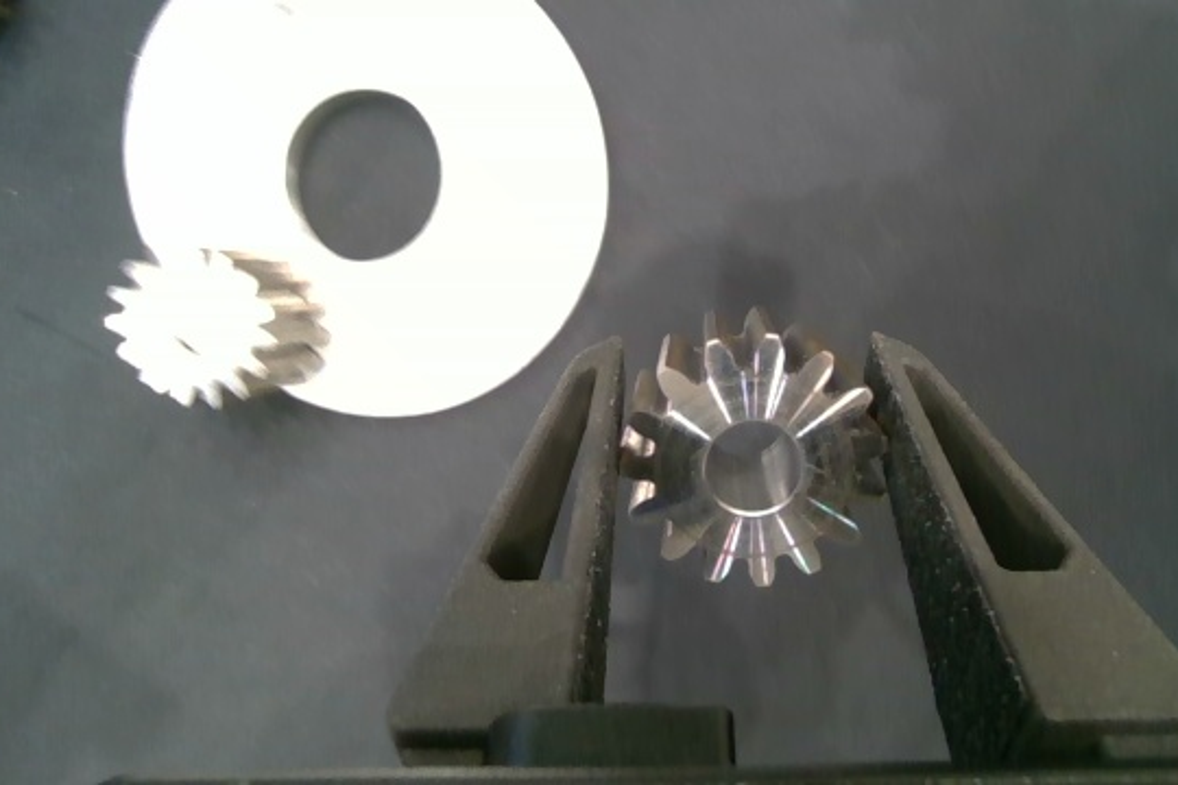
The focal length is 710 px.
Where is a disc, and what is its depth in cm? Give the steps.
Position in the image: (500, 197)
Edge pixels: (131, 208), (607, 208)
Apparent size = 607 - 131 = 476 px
Physical size ~ 14.1 cm
Depth = focal length * physical size / apparent size = 710 * 14.1 / 476 = 21.0 cm
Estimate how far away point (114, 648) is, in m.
0.236
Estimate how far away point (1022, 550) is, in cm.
8.6
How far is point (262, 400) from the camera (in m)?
0.220
